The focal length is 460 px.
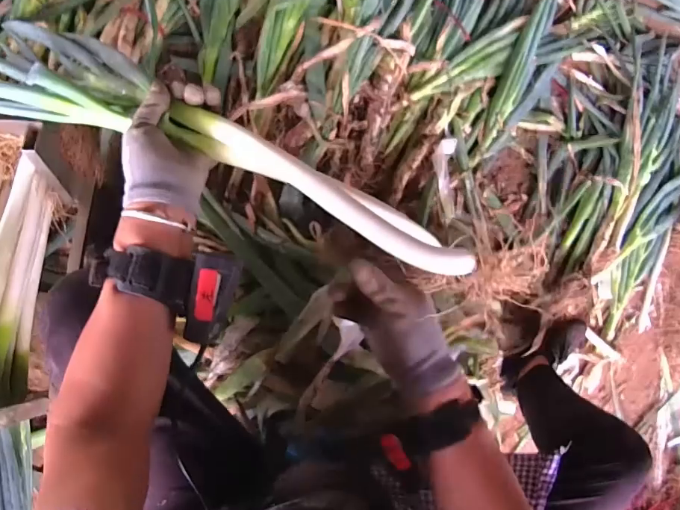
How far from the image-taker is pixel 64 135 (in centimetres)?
70.2

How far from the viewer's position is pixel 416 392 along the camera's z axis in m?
0.383

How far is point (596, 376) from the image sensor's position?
846 mm

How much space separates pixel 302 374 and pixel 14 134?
49.8cm

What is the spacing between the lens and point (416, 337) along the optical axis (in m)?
0.370

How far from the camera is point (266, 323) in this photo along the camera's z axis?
63.2 cm

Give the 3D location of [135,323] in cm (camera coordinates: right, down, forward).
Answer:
(-14.0, 5.0, 29.4)

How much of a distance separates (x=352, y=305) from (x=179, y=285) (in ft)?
0.519

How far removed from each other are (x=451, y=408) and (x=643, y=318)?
0.800 metres

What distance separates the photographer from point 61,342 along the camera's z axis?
0.347m

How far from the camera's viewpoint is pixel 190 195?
0.339 metres

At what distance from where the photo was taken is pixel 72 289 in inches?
13.63

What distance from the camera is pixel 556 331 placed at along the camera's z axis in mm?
799

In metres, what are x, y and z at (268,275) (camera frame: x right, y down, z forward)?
(-0.104, 0.031, 0.666)

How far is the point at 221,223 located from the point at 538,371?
0.596 meters

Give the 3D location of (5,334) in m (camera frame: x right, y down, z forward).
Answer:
(-0.395, 0.109, 0.439)
